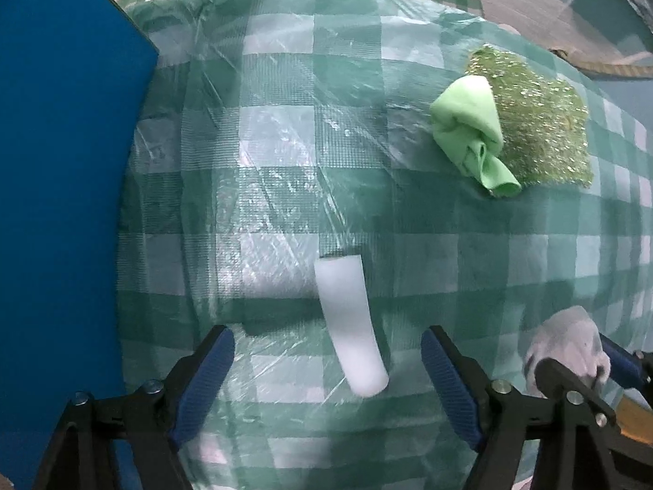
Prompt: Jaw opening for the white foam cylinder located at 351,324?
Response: About 20 millimetres across.

